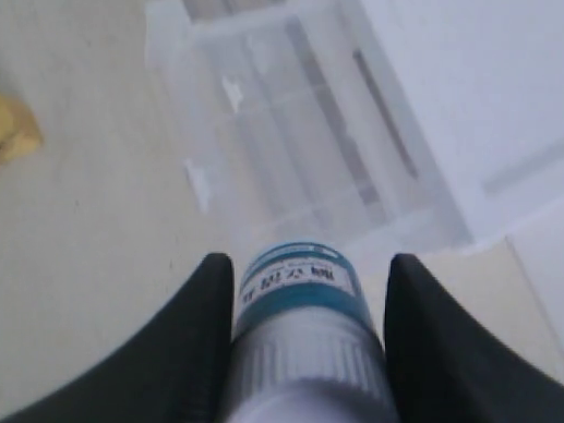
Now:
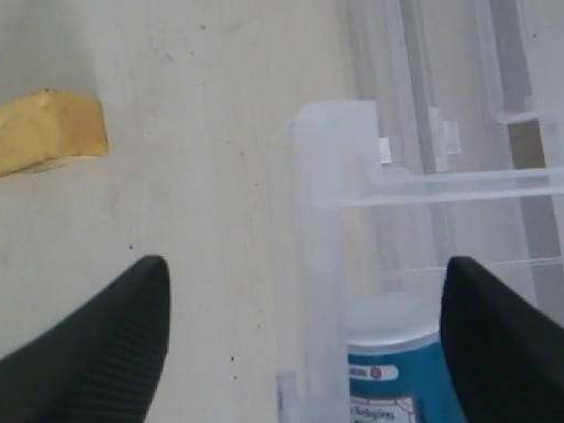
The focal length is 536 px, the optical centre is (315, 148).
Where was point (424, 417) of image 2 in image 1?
moved
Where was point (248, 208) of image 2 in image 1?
[157, 168]
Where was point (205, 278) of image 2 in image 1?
[139, 219]
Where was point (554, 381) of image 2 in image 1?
on the gripper
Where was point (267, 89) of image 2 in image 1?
[150, 89]
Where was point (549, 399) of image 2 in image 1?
on the gripper
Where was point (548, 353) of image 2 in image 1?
on the gripper
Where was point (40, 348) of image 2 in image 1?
on the gripper
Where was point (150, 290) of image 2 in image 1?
on the gripper
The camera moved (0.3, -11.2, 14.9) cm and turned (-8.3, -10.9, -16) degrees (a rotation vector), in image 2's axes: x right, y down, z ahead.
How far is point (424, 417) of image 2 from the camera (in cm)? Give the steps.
Same point in image 1: it moved, so can't triangulate
Depth by eye ≈ 14.2 cm
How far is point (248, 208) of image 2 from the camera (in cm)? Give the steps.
Same point in image 1: (157, 168)
Lens distortion: small
With the camera's turn undone = (157, 168) rotated by (8.3, 10.9, 16) degrees = (272, 62)
Parallax in y = 62 - 208 = -146 px
Pixels from centre = 62 - 148 = -86 px
Depth = (focal length × move down - pixels from centre × move ahead) / parallax = (536 × (-11.2) - (-86) × 14.9) / (-146) = (-6003.2 - (-1281.4)) / (-146) = -4721.8 / (-146) = 32.3 cm
